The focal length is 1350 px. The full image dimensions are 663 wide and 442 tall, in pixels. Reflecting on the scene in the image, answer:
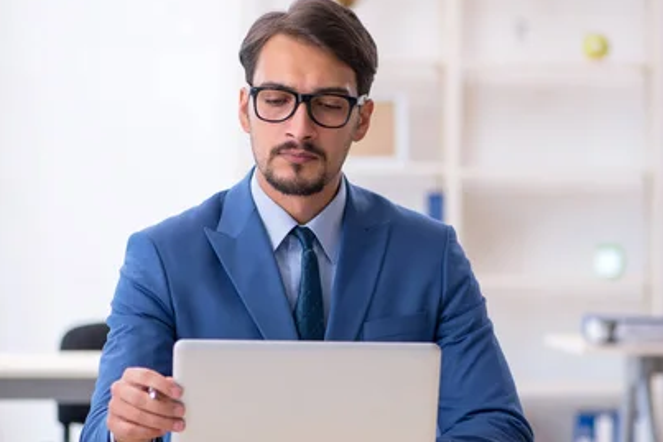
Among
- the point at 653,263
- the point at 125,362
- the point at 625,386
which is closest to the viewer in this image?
the point at 125,362

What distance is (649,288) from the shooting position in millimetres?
5679

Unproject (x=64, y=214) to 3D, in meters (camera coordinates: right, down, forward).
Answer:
(-1.13, -0.03, 5.75)

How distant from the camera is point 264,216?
88.1 inches

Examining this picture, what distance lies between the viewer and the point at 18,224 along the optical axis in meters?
5.74

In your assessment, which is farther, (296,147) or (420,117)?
(420,117)

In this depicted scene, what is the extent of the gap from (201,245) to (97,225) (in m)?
3.64

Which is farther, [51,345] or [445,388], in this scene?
[51,345]

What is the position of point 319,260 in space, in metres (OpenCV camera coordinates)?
(-0.02, 0.07, 2.25)

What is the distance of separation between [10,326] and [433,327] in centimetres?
381

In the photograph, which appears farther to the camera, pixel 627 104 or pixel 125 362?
pixel 627 104

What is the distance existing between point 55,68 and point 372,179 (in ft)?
4.69

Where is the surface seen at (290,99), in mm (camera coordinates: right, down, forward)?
(-64, -189, 2109)

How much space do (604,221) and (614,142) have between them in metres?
0.35

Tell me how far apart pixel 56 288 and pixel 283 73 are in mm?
3822

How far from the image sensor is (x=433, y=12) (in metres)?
5.85

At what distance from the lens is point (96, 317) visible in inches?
228

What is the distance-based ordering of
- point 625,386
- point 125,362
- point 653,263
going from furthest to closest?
point 653,263 → point 625,386 → point 125,362

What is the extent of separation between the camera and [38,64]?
226 inches

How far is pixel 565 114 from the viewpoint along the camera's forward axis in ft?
19.4

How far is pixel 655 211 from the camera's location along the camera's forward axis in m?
5.61

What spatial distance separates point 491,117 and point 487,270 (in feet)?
2.19

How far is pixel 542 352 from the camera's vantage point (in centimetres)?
594
